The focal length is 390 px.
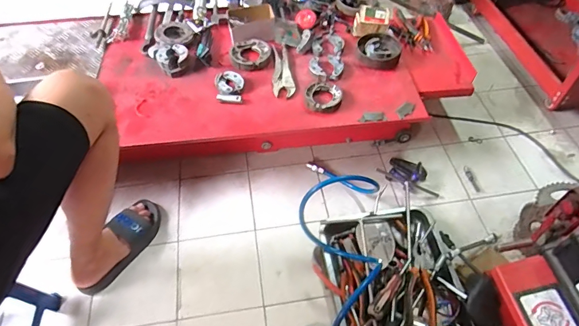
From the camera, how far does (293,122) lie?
1.035 meters

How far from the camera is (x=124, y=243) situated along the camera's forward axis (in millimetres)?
961

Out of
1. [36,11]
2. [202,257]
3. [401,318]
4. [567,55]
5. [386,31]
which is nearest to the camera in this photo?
[401,318]

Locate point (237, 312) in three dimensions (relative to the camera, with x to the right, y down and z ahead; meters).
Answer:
(-0.123, 0.349, 0.910)

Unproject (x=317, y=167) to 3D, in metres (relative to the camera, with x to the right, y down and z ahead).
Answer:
(0.082, 0.014, 1.145)

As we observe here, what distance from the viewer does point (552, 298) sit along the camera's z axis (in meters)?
0.663

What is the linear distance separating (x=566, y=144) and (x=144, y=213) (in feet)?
4.231

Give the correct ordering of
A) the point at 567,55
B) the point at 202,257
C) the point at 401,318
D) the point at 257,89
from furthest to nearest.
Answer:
the point at 567,55 > the point at 257,89 > the point at 202,257 > the point at 401,318

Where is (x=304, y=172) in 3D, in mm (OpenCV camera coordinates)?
(45, 28, 1148)

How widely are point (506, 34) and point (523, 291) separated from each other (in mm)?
1142

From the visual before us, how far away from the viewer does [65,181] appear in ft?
2.186

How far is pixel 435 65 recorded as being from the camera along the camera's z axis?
1.179 metres

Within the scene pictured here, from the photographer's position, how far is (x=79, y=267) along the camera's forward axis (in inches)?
34.90

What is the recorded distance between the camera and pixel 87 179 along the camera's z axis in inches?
29.61

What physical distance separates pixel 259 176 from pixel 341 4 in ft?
2.255

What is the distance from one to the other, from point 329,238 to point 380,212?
0.151 meters

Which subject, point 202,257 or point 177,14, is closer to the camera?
point 202,257

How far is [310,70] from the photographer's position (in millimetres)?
1148

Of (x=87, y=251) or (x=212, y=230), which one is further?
(x=212, y=230)

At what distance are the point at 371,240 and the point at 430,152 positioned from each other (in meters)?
0.407

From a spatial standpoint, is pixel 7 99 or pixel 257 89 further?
pixel 257 89

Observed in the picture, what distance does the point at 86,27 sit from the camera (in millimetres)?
1321

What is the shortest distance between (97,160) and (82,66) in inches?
24.09
